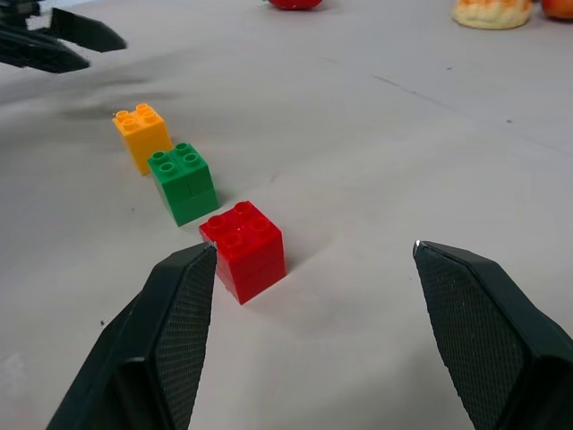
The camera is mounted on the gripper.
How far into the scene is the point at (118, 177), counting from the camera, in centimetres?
27.1 centimetres.
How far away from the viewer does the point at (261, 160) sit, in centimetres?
About 27.2 centimetres from the camera.
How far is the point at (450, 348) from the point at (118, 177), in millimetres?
Just about 258 millimetres.
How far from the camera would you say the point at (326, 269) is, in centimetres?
That's 19.2 centimetres.
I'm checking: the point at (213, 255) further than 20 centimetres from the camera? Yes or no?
No
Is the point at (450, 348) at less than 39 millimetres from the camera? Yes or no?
No
